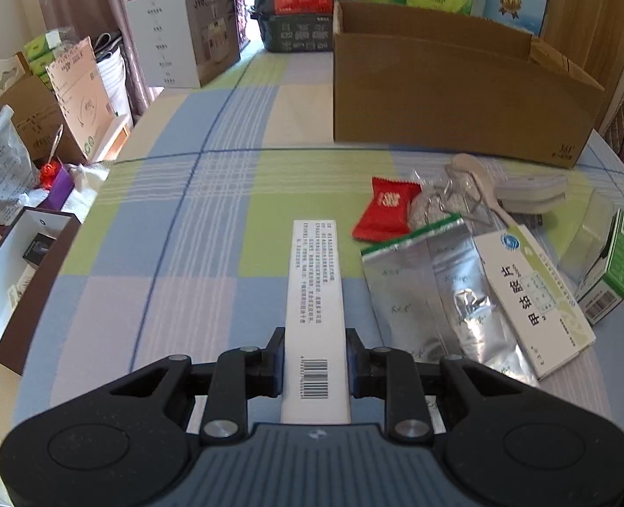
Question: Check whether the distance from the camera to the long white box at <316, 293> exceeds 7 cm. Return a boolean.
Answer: true

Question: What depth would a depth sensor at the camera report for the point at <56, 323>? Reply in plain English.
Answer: Along the camera's viewing axis, the point at <56, 323> is 21.6 cm out.

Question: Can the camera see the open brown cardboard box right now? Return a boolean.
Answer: true

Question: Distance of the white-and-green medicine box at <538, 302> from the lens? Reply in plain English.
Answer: Looking through the camera, the white-and-green medicine box at <538, 302> is about 19.4 cm away.

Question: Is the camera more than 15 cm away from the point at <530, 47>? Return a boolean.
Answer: true

